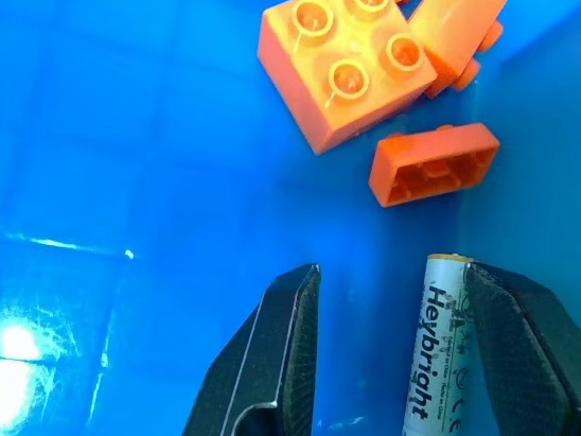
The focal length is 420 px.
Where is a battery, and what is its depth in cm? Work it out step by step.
Position in the image: (438, 379)
Edge pixels: (415, 348), (469, 355)
Size in pixels = sqrt((469 - 415)**2 + (355 - 348)**2) = 54 px
Real size ~ 1.4 cm
Depth = focal length * real size / size in pixels = 420 * 1.4 / 54 = 10.9 cm
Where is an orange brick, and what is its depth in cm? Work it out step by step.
Position in the image: (345, 60)
Edge pixels: (279, 91), (404, 20)
Size in pixels = sqrt((404 - 279)**2 + (91 - 20)**2) = 144 px
Real size ~ 4.1 cm
Depth = focal length * real size / size in pixels = 420 * 4.1 / 144 = 12.0 cm
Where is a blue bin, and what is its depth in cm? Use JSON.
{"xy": [162, 186], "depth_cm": 11.7}
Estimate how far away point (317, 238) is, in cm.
12.5
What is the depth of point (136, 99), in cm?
12.1
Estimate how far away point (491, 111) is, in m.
0.130
